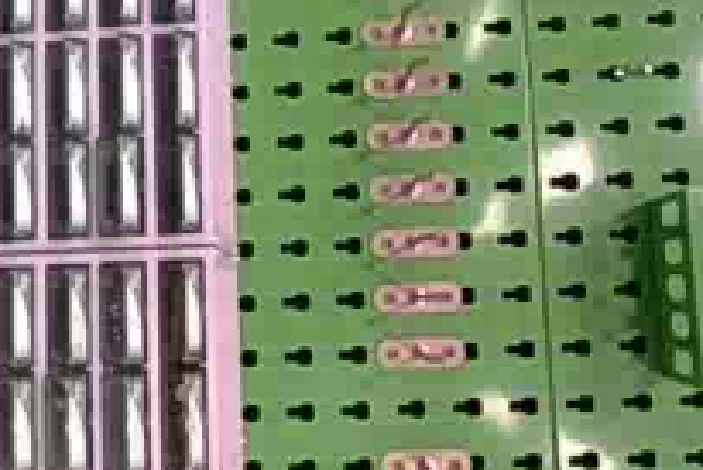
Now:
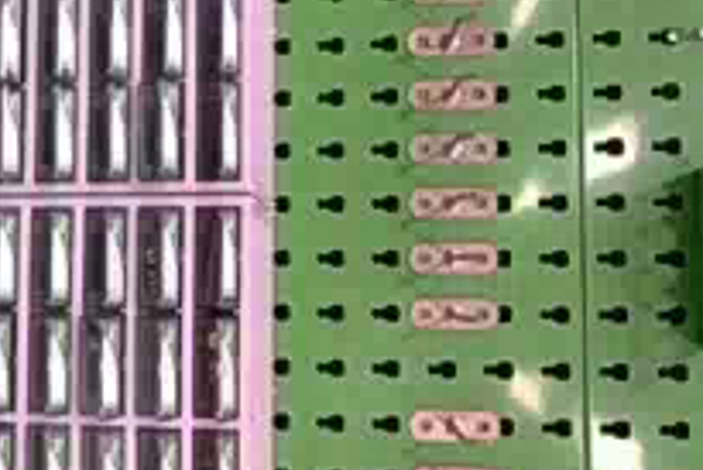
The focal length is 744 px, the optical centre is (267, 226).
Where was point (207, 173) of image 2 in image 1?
[169, 226]
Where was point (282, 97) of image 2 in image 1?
[242, 143]
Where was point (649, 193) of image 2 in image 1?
[606, 226]
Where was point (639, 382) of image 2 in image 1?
[605, 413]
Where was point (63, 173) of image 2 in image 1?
[23, 230]
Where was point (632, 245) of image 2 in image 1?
[592, 277]
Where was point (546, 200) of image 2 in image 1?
[506, 236]
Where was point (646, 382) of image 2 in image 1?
[611, 412]
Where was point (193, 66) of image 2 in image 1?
[151, 120]
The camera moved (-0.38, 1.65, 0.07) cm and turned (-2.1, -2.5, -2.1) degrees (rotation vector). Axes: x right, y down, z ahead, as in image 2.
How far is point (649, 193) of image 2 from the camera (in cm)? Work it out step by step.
Same point in image 1: (606, 226)
Lens distortion: small
Corrected for the turn = (606, 226) rotated by (2.1, 2.5, 2.1) degrees = (646, 212)
Shift in y = 212 − 193 = 19 px
Pixels from centre = 212 − 226 = -14 px
Depth = (focal length × move down − pixels from centre × move ahead) / shift = (744 × 1.65 − (-14) × 0.07) / 19 = (1227.6 − (-0.98)) / 19 = 1228.58 / 19 = 64.7 cm
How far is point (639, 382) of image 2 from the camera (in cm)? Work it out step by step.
Same point in image 1: (605, 413)
Lens distortion: small
Corrected for the turn = (605, 413) rotated by (2.1, 2.5, 2.1) degrees = (635, 401)
Shift in y = 401 − 382 = 19 px
Pixels from centre = 401 − 226 = 175 px
Depth = (focal length × move down − pixels from centre × move ahead) / shift = (744 × 1.65 − 175 × 0.07) / 19 = (1227.6 − 12.25) / 19 = 1215.35 / 19 = 64.0 cm
